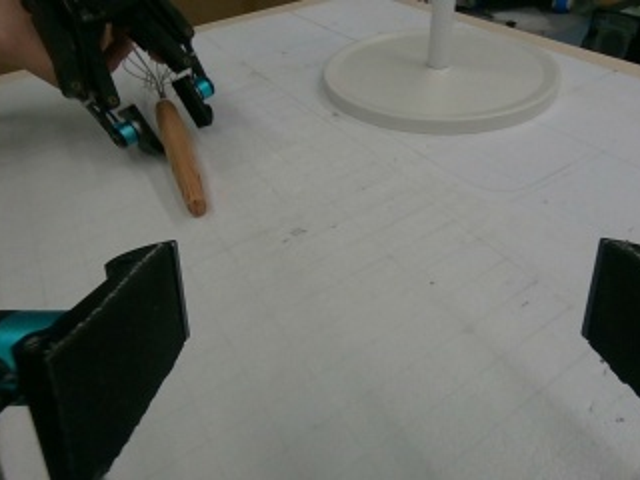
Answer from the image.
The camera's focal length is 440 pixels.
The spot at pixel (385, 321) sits 8 inches from the camera.
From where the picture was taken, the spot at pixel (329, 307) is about 8 inches away.
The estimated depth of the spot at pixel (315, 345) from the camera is 8 inches.
